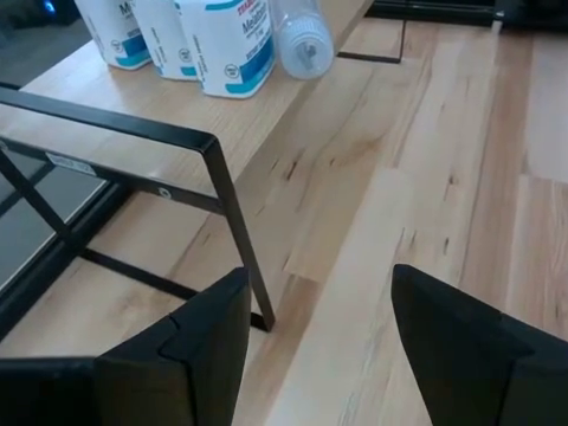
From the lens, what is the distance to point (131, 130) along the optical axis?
16.6 centimetres

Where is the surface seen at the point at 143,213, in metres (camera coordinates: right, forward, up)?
(-0.140, 0.382, -0.001)

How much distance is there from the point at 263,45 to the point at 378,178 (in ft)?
0.649

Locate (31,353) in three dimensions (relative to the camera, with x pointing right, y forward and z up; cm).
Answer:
(-19.9, 29.7, -11.0)

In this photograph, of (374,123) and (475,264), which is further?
(374,123)

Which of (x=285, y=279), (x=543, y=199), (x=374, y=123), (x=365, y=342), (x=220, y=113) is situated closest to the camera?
(x=220, y=113)

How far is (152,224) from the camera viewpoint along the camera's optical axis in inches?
14.63

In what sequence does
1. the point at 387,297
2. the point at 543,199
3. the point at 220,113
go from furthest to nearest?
the point at 543,199
the point at 387,297
the point at 220,113

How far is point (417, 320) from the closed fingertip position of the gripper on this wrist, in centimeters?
2.9

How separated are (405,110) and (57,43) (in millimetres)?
3067

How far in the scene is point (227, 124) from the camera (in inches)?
8.52

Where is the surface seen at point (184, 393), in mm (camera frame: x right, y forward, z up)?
(-15, 57, -27)

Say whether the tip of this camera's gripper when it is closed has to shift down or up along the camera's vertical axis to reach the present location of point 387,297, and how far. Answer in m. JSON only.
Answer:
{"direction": "down", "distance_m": 0.045}

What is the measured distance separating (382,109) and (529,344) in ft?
1.377

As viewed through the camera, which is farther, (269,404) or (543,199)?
(543,199)

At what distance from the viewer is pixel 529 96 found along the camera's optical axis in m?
0.434

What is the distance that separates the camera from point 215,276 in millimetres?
326

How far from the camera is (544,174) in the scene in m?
0.358

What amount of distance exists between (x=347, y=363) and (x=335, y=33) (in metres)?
0.235

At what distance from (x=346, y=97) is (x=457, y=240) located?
23.5cm

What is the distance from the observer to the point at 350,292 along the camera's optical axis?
11.90 inches

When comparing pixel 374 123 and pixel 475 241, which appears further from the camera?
pixel 374 123

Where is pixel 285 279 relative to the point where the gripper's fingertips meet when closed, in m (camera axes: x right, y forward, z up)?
(-0.009, 0.207, -0.035)

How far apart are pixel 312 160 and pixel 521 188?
19.9 cm

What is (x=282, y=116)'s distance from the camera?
217 millimetres

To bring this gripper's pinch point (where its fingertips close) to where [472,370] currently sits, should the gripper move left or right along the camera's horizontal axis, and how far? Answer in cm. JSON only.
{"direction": "right", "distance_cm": 2.3}

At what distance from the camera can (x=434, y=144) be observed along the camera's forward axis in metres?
0.400
